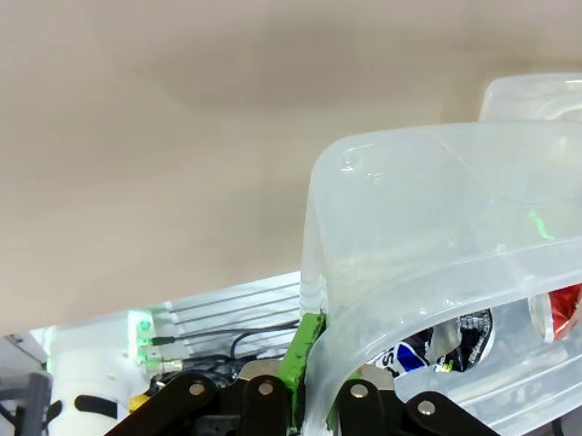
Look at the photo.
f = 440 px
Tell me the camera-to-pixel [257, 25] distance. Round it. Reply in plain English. About 12 inches.
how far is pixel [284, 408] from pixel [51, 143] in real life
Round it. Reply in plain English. Estimated: 12 inches.
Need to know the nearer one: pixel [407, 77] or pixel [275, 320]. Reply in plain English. Pixel [407, 77] is nearer.
